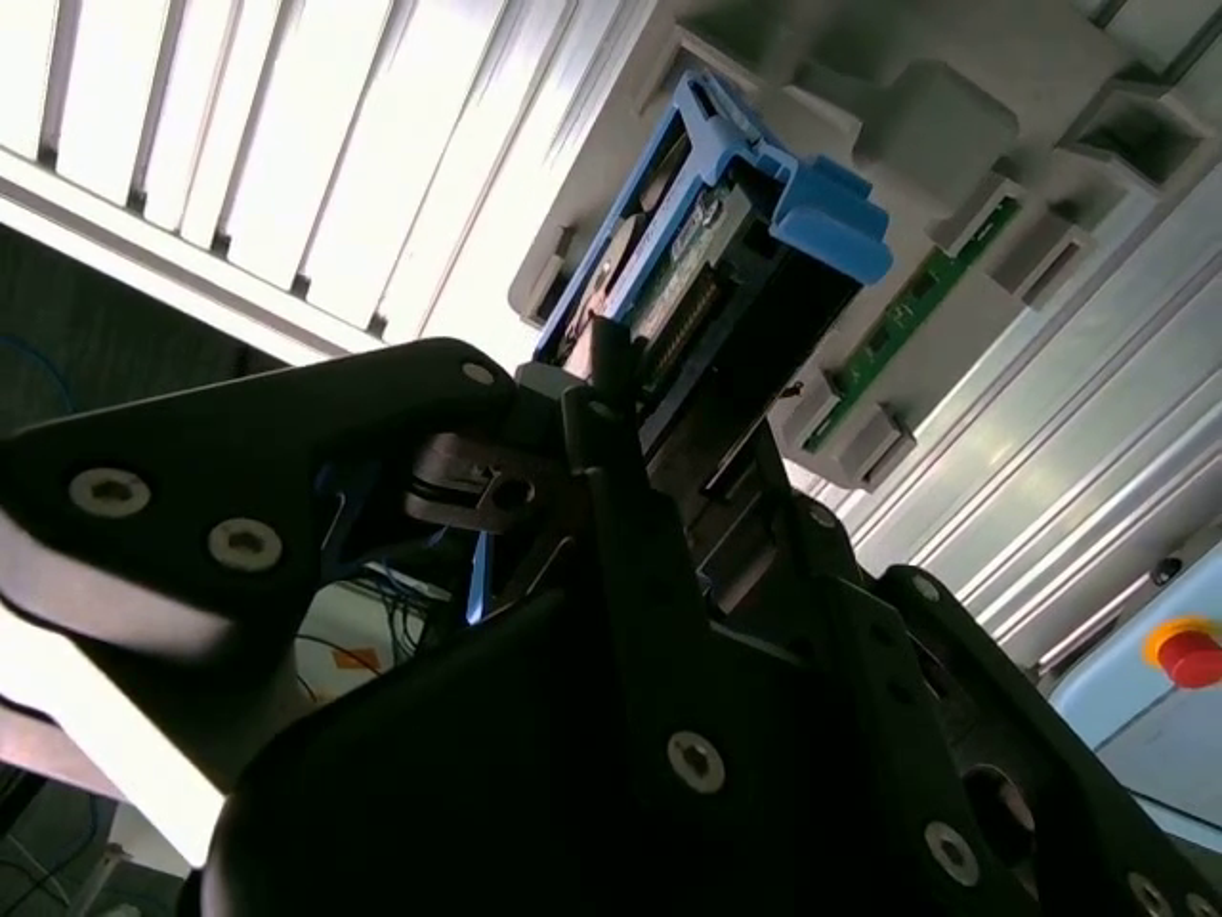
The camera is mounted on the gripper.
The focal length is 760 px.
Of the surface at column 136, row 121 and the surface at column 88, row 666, the surface at column 136, row 121 is lower.
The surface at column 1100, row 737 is 0.04 metres above the table.
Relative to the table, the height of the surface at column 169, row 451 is 0.28 metres.
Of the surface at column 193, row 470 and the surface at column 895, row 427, the surface at column 193, row 470 is higher.
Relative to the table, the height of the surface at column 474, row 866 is 0.31 metres.
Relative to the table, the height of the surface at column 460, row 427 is 0.25 metres.
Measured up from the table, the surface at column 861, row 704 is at 0.29 metres.
